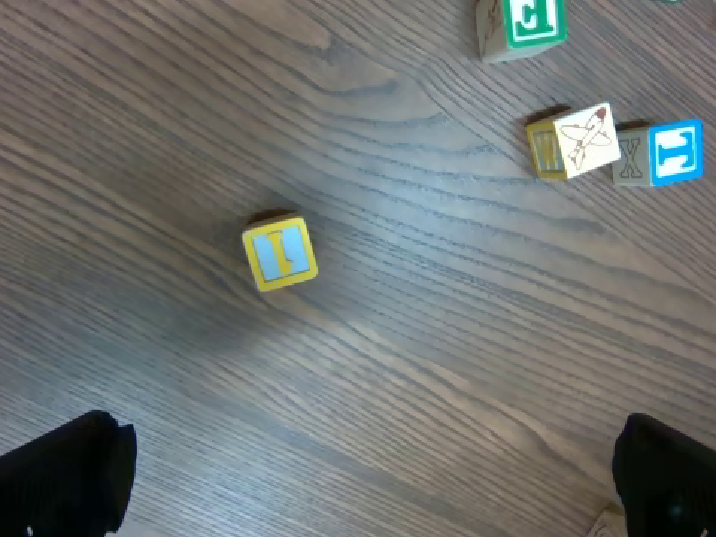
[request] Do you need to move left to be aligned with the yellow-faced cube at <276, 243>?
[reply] Yep.
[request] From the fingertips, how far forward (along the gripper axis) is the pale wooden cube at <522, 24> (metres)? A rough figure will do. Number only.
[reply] 0.18
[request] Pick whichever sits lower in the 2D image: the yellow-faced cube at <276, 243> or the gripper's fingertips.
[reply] The gripper's fingertips.
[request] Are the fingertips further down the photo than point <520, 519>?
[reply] Nope.
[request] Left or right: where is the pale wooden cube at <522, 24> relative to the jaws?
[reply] right
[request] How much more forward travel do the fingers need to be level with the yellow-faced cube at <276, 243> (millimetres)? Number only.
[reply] 135
